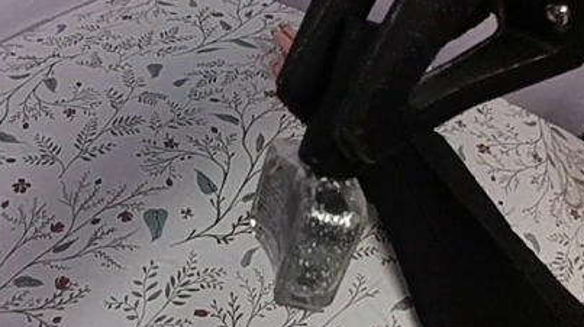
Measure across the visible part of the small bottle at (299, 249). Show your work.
True size: about 3.2 cm
Edge pixels: (286, 306), (318, 176)
Size in pixels = sqrt((318 - 286)^2 + (306 - 176)^2) = 134 px
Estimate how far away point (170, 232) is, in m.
0.374
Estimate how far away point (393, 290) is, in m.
0.367
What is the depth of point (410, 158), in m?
0.419
